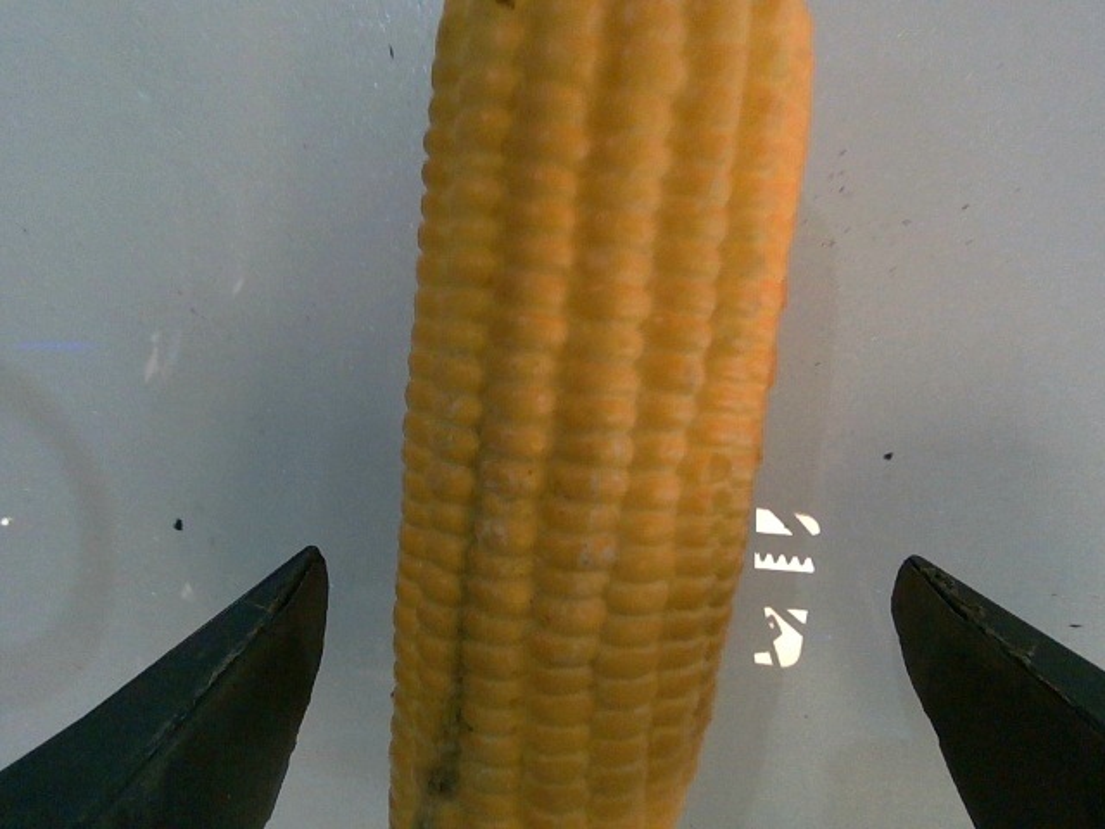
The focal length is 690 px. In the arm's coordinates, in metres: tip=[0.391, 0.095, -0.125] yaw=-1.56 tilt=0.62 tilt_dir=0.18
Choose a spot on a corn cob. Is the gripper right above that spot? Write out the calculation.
Corn cob: pixel (589, 346)
Spot straight below the gripper: (606, 576)
Gap right in the picture ≈ -0.002 m
Gap up in the picture ≈ 0.028 m
Picture right, in the arm's axes = (cos(yaw), sin(yaw)) = (cos(-1.56), sin(-1.56)) = (0.011, -1.000)
Picture up, in the arm's axes = (-sin(yaw), cos(yaw)) = (1.000, 0.011)
Move = gap right · picture right + gap up · picture up = -0.002 · (0.011, -1.000) + 0.028 · (1.000, 0.011) = (0.028, 0.002) m
New position = tip + move = (0.391, 0.095) + (0.028, 0.002) = (0.419, 0.097) m
Length of the move = √(0.028² + 0.002²) = 0.028 m
Lined up (within 0.02 m)? 0.028 ≥ 0.02, so no
